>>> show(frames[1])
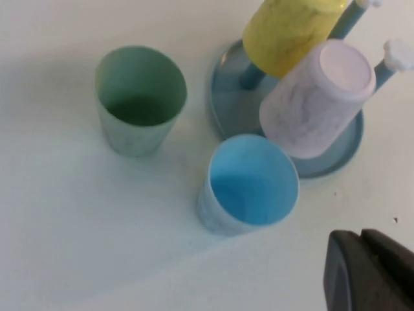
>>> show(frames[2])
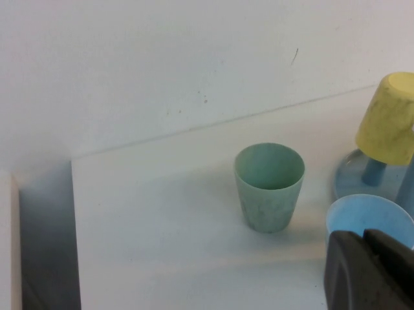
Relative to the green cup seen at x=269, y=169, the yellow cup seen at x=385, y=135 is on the right in the image.
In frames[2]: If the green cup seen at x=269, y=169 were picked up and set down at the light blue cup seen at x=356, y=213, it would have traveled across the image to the right.
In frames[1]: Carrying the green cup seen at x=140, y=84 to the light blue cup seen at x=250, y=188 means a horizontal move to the right in the frame.
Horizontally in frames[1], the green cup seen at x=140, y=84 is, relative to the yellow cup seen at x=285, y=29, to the left.
